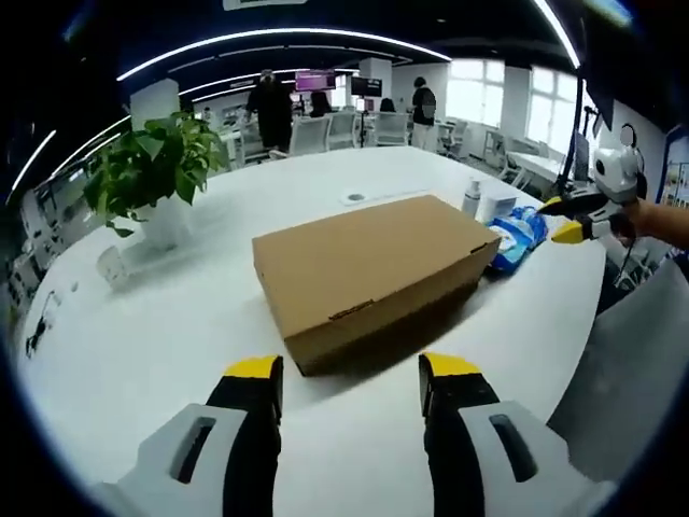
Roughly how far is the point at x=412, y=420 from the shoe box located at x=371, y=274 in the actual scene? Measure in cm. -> The distance is about 15.6 centimetres.
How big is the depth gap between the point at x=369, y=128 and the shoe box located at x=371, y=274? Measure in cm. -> Around 336.1 centimetres, I think.
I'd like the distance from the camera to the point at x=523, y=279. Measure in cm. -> Its depth is about 32.6 centimetres.
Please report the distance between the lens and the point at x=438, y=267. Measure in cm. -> It's 21.9 centimetres away.
